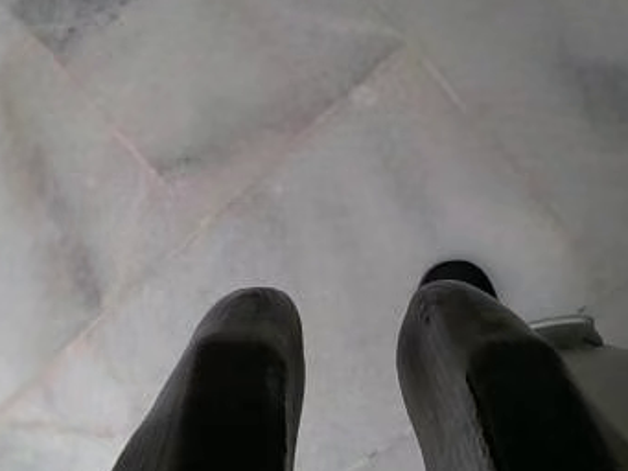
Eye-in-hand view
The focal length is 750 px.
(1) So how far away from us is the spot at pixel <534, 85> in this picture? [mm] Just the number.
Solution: 652
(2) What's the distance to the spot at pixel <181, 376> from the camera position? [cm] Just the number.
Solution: 7.5
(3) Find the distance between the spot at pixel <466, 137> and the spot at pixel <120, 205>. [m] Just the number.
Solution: 0.318
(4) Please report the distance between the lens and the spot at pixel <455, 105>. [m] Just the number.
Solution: 0.659
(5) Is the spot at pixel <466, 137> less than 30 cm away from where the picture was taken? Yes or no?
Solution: no
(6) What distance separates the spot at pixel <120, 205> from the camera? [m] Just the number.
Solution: 0.692
